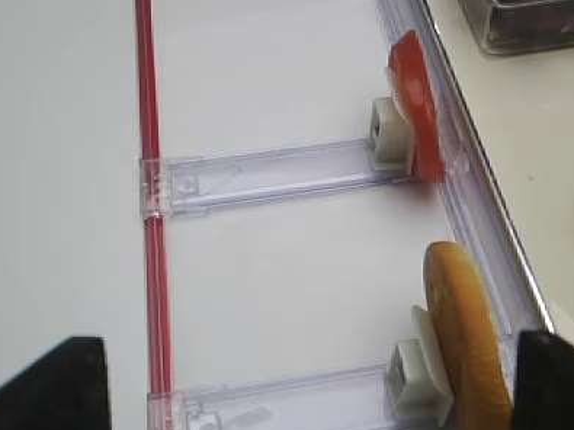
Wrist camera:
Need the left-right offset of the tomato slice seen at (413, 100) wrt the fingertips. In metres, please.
Approximately 0.06m to the right.

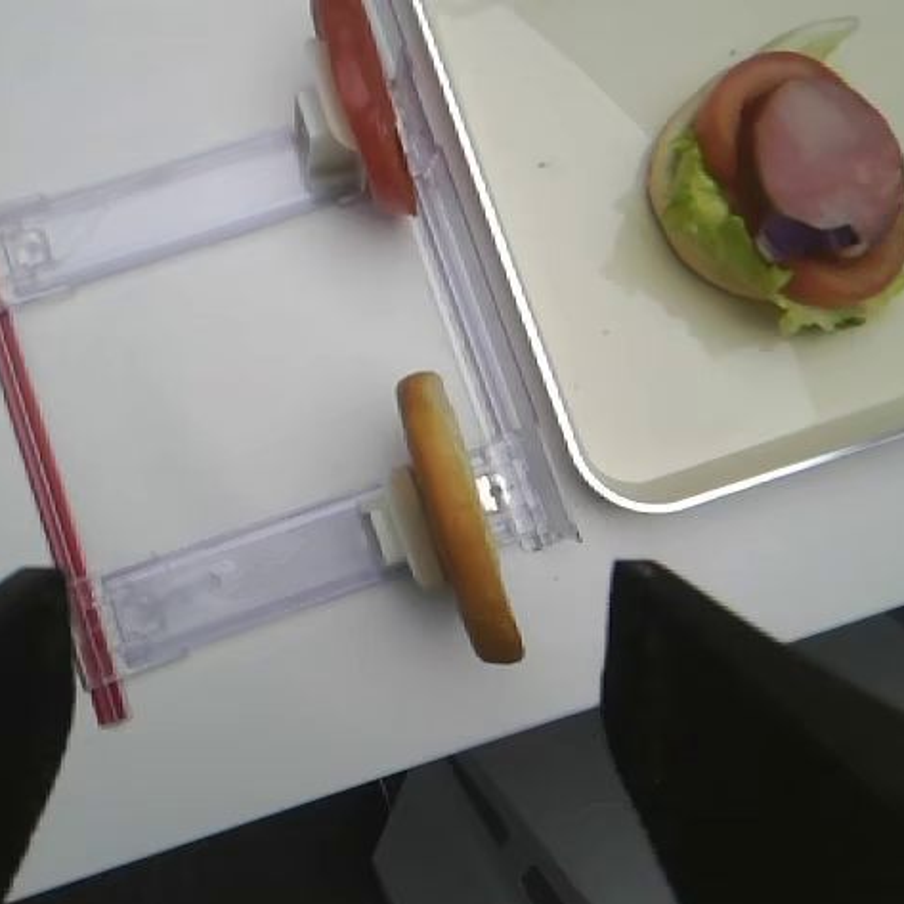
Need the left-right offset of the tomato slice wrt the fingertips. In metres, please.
Approximately 0.01m to the right.

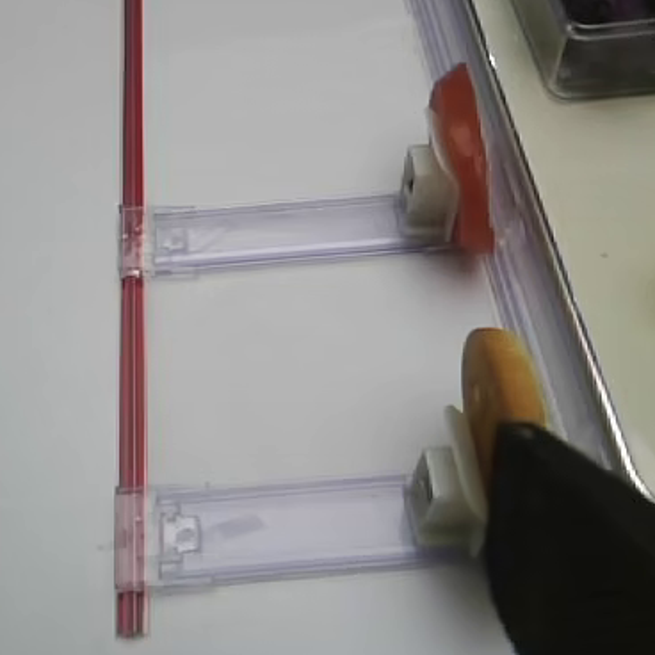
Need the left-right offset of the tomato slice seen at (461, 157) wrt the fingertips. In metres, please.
Approximately 0.10m to the right.

